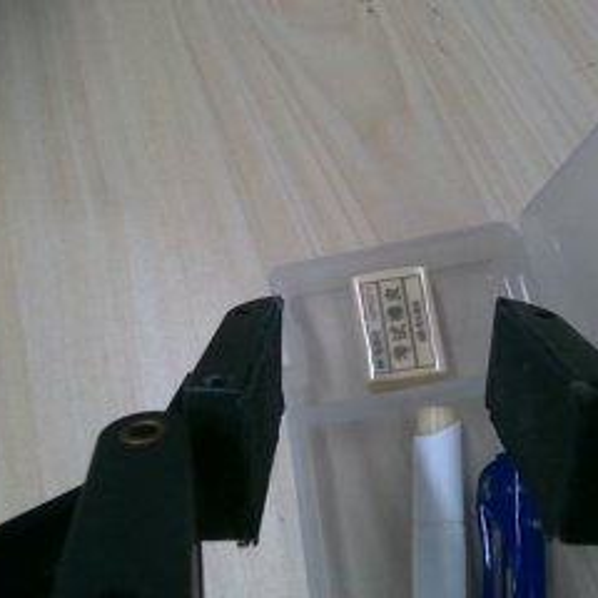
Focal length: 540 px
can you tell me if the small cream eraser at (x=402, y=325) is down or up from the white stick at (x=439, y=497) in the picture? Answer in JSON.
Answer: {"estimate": "up"}
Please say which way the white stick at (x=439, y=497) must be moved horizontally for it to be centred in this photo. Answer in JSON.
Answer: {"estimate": "left"}
